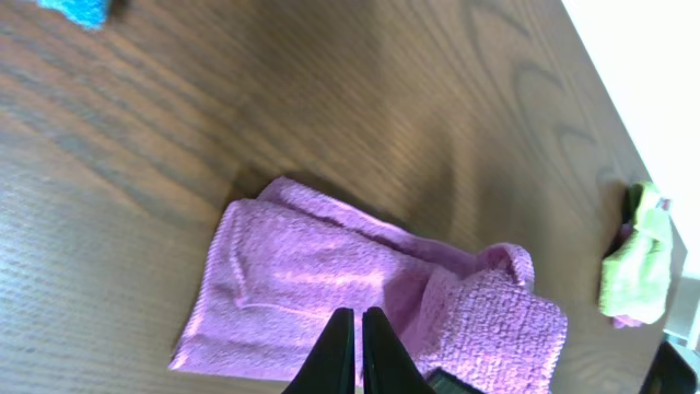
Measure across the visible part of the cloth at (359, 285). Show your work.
Real size ~ 17.5 cm
Edge pixels: (205, 272), (550, 302)
Size in the image = sqrt((550 - 205)**2 + (302 - 272)**2) = 346 px
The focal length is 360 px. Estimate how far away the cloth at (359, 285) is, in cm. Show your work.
Distance = focal length * real size / size in the image = 360 * 17.5 / 346 = 18.2 cm
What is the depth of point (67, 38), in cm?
15.1
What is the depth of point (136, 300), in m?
0.18
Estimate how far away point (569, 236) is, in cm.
44.7
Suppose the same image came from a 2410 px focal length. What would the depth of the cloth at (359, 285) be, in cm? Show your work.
Distance = focal length * real size / size in the image = 2410 * 17.5 / 346 = 121.9 cm
